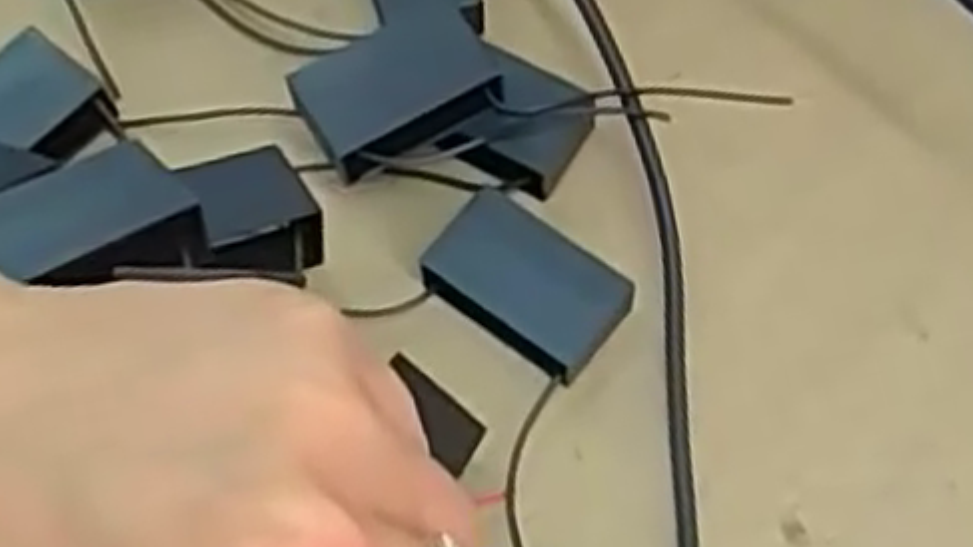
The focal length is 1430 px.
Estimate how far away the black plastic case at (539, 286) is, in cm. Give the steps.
Edge pixels: (446, 227), (606, 341)
Physical size ≈ 5.1 cm
Size in the image = sqrt((606 - 446)^2 + (341 - 227)^2) = 196 px
Distance = focal length * physical size / size in the image = 1430 * 5.1 / 196 = 37.2 cm
